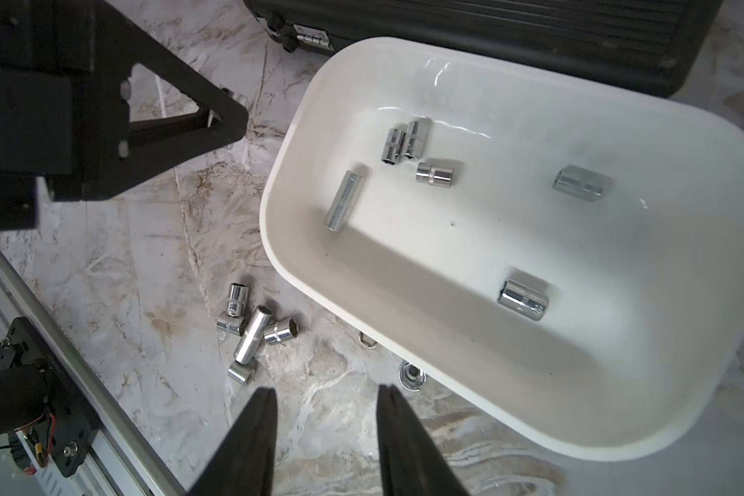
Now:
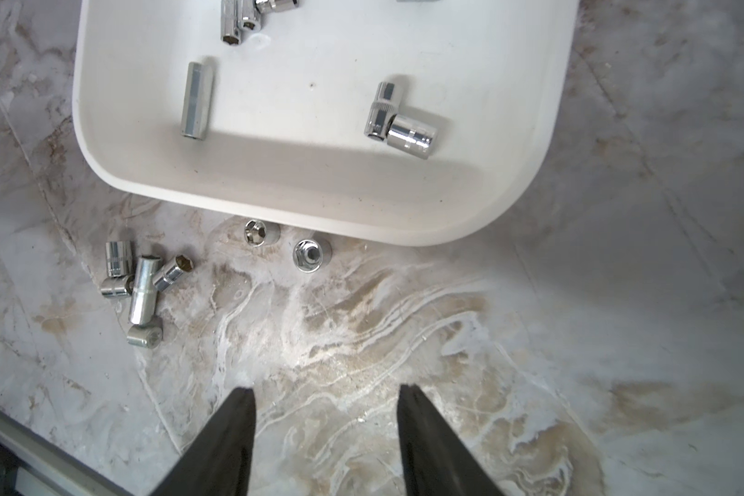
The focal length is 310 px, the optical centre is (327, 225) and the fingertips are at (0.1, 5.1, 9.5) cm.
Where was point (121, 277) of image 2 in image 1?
[236, 318]
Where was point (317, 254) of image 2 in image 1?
[416, 373]
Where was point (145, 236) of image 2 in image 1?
[262, 286]
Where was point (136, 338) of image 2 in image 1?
[235, 374]
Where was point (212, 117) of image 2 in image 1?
[351, 215]
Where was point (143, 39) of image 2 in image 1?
[320, 145]
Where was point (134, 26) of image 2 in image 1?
[318, 136]
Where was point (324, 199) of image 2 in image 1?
[440, 328]
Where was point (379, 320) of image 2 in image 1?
[457, 450]
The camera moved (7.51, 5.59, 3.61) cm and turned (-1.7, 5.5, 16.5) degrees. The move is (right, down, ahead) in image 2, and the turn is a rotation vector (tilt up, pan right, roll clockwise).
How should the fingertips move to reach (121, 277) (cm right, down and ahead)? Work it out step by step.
Same point in image 1: (236, 318)
Lens distortion: small
Without the rotation = (236, 318) rotated by (1.7, -5.5, -16.5) degrees = (234, 337)
Disparity in x = 234 - 121 = 113 px
Pixels from centre = 234 - 327 = -93 px
Depth = (focal length * move right - pixels from centre * move ahead) / disparity = (310 * 7.51 - (-93) * 3.61) / 113 = (2328.1 - (-335.73)) / 113 = 2663.83 / 113 = 23.6 cm
Right of the camera ≈ -15.7 cm
Down from the camera ≈ 3.7 cm
From the fingertips = (right, down, depth) - fingertips = (-15.7, 3.7, 23.6) - (0.1, 5.1, 9.5) = (-15.8, -1.4, 14.1) cm
Would closing now pinch that exact spot? no
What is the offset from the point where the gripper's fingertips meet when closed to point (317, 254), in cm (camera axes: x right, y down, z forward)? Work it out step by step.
Same point in image 1: (416, 373)
Lens distortion: small
Without the rotation = (416, 373) rotated by (1.7, -5.5, -16.5) degrees = (419, 332)
Disparity in x = 419 - 317 = 102 px
Pixels from centre = 419 - 327 = 92 px
Depth = (focal length * move right - pixels from centre * move ahead) / disparity = (310 * 7.51 - 92 * 3.61) / 102 = (2328.1 - 332.12) / 102 = 1995.98 / 102 = 19.6 cm
Right of the camera = (x - centre x) * depth / focal length = (317 - 327) * 19.6 / 310 = -0.6 cm
Down from the camera = (y - centre y) * depth / focal length = (254 - 225) * 19.6 / 310 = 1.8 cm
From the fingertips = (right, down, depth) - fingertips = (-0.6, 1.8, 19.6) - (0.1, 5.1, 9.5) = (-0.7, -3.3, 10.1) cm
Would closing now pinch that exact spot? no
